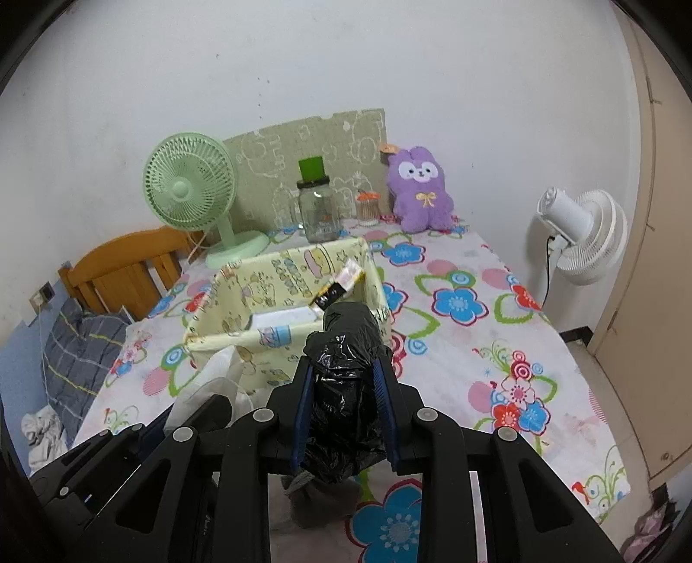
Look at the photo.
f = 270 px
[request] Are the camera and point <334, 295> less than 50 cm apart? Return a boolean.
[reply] True
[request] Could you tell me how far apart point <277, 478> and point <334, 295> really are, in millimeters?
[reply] About 195 mm.
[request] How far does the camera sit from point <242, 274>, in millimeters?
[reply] About 339 mm.
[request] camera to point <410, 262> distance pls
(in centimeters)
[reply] About 45.0 cm.
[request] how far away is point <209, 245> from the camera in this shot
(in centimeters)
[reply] About 71.8 cm.
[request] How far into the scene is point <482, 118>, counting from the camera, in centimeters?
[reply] About 50.6 cm.
